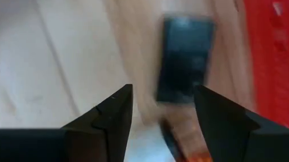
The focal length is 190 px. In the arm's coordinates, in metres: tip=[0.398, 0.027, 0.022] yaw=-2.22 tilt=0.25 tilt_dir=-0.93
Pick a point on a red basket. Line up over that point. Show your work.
Red basket: pixel (274, 43)
Spot straight below the gripper: (160, 84)
Gap right in the image ≈ 0.062 m
Gap up in the image ≈ 0.029 m
Image right, in the arm's axes = (cos(yaw), sin(yaw)) = (cos(-2.22), sin(-2.22)) = (-0.605, -0.797)
Image up, in the arm's axes = (-sin(yaw), cos(yaw)) = (0.797, -0.605)
Move = gap right * image right + gap up * image up = 0.062 * (-0.605, -0.797) + 0.029 * (0.797, -0.605) = (-0.014, -0.067) m
New position = tip + move = (0.398, 0.027) + (-0.014, -0.067) = (0.384, -0.040) m
Length of the move = sqrt((-0.014)^2 + (-0.067)^2) = 0.068 m
Lined up before the move (within 0.02 m)? 0.068 >= 0.02, so no
